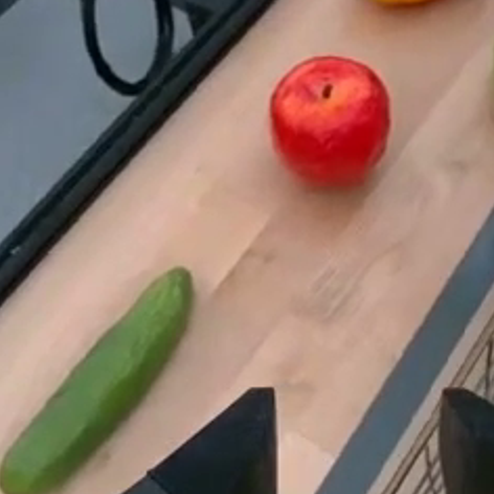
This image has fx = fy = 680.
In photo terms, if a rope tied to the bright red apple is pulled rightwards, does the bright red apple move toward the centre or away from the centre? away from the centre
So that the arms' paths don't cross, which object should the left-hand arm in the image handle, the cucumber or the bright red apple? the cucumber
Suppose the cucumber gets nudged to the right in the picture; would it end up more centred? yes
